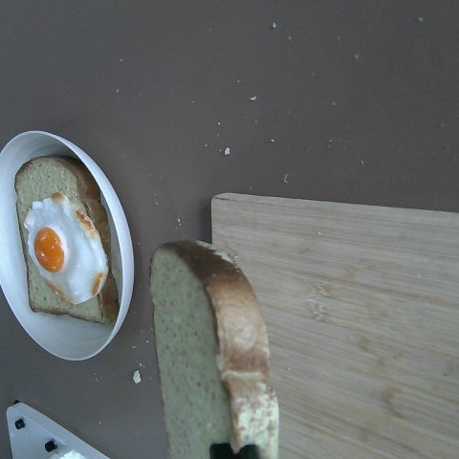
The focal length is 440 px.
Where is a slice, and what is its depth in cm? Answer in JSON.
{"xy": [210, 335], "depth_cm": 10.9}
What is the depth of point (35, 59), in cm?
39.1
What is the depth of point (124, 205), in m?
0.350
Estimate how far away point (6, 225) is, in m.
0.437
